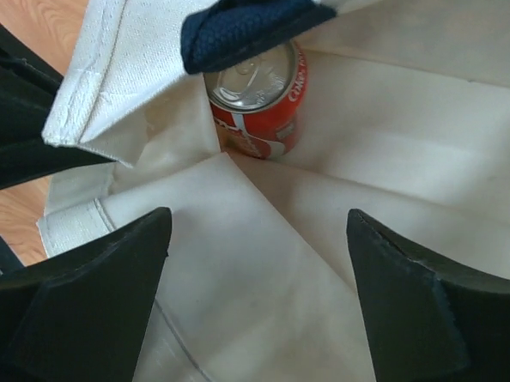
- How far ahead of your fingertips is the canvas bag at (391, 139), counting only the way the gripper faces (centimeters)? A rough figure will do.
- 12 cm.
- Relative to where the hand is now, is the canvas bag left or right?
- Right.
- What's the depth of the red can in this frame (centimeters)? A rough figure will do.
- 17 cm.
